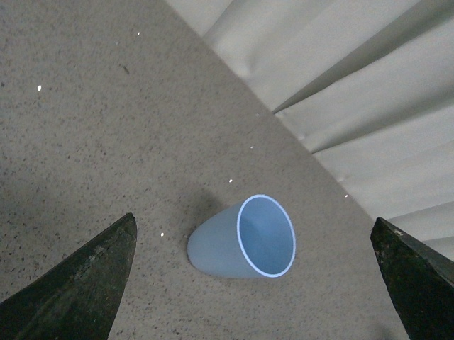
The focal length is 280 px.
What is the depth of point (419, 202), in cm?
60.3
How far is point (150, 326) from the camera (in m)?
0.271
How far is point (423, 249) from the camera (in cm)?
8.0
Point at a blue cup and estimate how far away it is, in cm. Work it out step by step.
Pixel: (248, 241)
Endpoints: (191, 236), (294, 236)
Apparent span = 294 - 191 = 103 px
Physical span ~ 11.2 cm
Distance = focal length * physical span / apparent span = 280 * 11.2 / 103 = 30.4 cm
